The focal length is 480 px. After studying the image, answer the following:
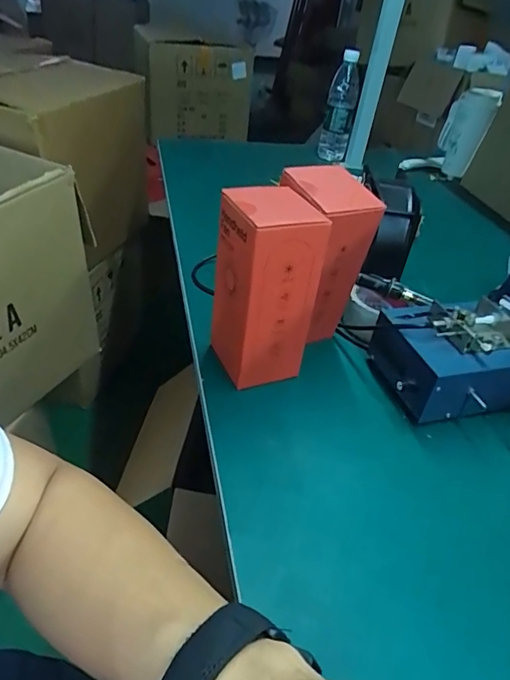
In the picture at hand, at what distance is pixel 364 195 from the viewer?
18.34 inches

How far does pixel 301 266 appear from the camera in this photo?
43.4cm

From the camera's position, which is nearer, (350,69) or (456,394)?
(456,394)

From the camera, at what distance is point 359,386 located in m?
0.539

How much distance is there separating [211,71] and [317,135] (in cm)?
92.1

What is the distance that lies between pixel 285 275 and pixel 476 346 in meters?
0.210

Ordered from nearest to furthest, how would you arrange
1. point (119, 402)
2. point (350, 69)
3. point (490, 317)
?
point (490, 317) < point (350, 69) < point (119, 402)

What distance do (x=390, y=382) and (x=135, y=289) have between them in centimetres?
113.5

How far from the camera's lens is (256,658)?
198 millimetres

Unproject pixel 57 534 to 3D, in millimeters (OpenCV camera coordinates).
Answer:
(-115, 113, 280)

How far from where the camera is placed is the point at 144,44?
1831mm

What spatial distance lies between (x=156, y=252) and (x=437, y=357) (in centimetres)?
110.6

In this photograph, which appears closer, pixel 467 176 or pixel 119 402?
pixel 467 176

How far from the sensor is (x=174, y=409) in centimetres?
125.0

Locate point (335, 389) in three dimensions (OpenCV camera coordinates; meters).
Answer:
(0.090, 0.055, 0.536)

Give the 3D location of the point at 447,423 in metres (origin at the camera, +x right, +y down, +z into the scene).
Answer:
(0.199, 0.086, 0.497)

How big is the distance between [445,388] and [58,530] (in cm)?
35.8

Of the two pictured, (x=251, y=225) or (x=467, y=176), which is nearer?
(x=251, y=225)

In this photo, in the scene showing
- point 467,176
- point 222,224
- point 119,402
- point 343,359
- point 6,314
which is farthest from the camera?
point 119,402

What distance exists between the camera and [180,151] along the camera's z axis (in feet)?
3.981

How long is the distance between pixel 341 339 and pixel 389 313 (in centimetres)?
7.6

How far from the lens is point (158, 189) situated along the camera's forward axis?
1.627 metres

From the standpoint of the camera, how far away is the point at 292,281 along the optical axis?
0.442m
